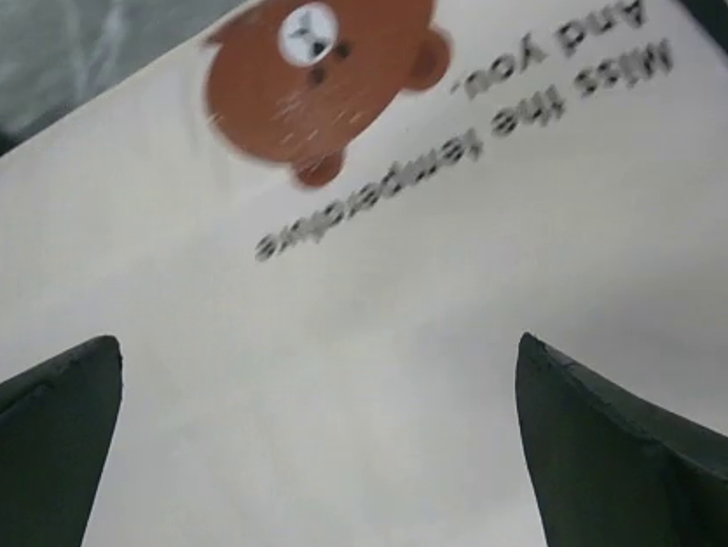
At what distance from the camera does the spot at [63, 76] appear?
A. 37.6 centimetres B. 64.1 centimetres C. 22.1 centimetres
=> A
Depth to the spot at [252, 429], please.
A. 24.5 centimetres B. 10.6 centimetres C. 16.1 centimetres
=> A
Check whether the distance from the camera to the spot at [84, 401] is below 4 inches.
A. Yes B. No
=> B
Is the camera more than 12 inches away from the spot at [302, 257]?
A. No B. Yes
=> A
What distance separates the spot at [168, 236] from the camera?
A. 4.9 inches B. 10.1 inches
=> B
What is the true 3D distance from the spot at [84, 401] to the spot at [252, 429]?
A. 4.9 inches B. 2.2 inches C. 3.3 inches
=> A
